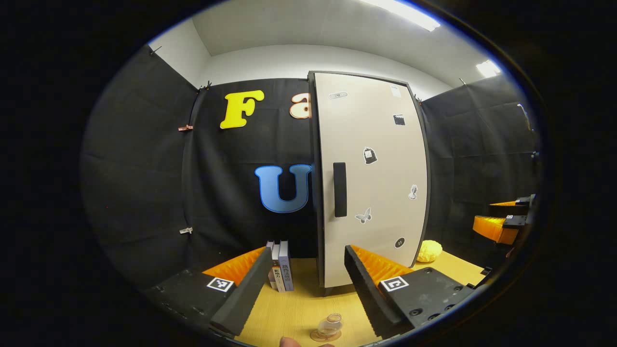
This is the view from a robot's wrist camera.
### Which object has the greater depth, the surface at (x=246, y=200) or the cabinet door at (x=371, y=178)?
I'd go with the surface at (x=246, y=200).

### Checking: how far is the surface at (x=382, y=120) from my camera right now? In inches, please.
Looks like 15.2 inches.

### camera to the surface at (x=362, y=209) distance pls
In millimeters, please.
Looks like 378 millimeters.

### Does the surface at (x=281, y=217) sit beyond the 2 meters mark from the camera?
no

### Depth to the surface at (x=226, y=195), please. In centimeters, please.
80.1 centimeters or so.

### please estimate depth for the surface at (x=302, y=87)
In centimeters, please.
I'd say 90.8 centimeters.

